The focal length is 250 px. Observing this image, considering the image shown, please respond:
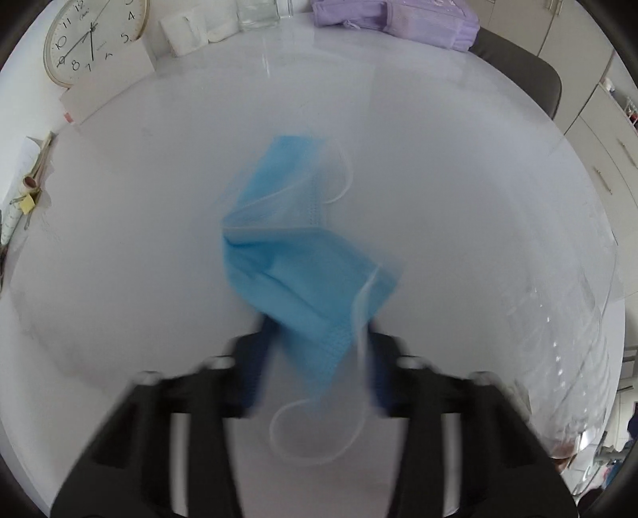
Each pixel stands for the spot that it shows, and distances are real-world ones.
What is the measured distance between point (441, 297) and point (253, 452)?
142mm

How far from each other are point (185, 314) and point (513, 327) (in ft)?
0.698

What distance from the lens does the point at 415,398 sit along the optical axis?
0.062m

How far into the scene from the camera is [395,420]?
0.354 feet

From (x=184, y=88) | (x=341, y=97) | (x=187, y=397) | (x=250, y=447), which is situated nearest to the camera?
(x=187, y=397)

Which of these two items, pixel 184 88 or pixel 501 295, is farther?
pixel 184 88

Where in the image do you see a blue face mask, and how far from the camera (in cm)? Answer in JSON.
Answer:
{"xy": [304, 276], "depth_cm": 10.7}

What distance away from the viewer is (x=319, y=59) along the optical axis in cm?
23.3

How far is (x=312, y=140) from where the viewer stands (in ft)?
0.575

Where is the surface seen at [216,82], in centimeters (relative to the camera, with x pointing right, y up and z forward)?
(-11.8, 21.4, 22.2)

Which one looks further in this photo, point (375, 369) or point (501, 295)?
point (501, 295)

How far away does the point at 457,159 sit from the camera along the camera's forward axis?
0.169 metres

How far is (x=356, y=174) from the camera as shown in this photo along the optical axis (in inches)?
6.38

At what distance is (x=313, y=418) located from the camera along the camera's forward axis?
11.0cm

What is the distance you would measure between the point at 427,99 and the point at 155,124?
0.299 metres

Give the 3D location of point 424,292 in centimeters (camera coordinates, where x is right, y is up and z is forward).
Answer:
(6.4, -1.9, 13.3)

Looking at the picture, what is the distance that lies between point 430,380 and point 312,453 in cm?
8.3

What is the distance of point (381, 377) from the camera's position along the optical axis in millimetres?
78
